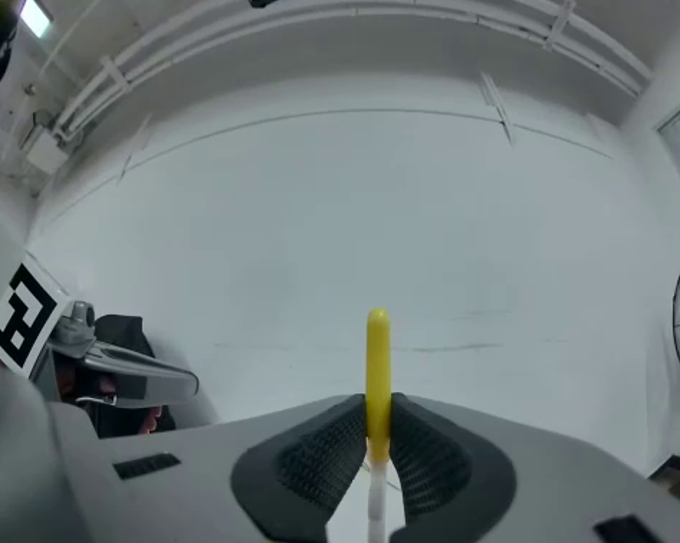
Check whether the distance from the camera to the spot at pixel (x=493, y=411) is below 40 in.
yes
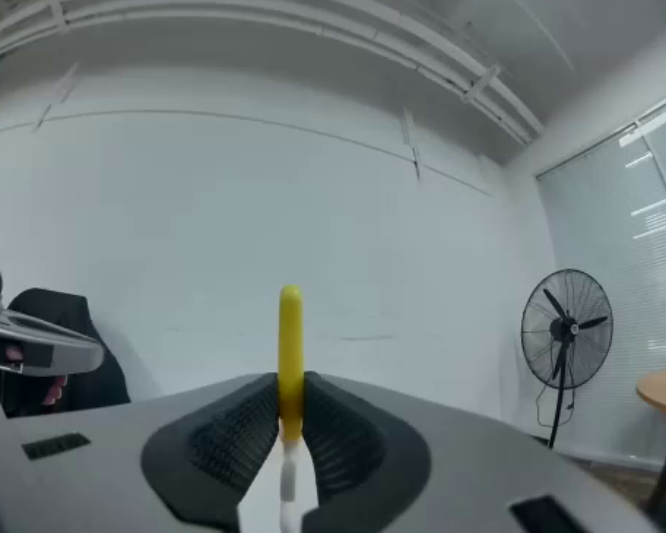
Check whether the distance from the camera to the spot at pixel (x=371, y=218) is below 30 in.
no
